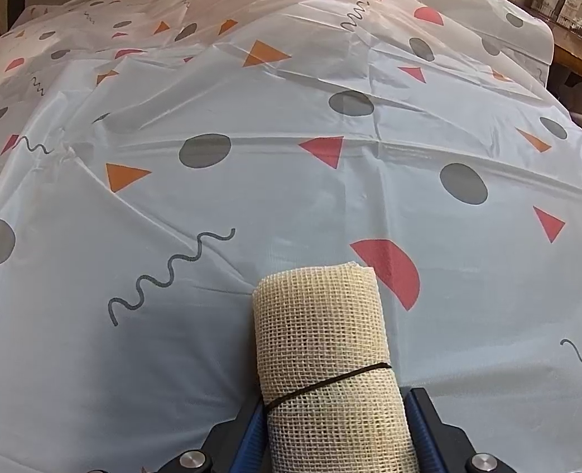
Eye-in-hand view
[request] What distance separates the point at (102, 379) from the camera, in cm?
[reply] 11.9 cm
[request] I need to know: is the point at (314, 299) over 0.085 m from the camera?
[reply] yes
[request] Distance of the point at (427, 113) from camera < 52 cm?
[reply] yes
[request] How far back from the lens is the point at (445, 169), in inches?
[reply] 7.5 in
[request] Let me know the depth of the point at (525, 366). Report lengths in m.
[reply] 0.119 m
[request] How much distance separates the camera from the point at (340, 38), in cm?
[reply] 25.0 cm
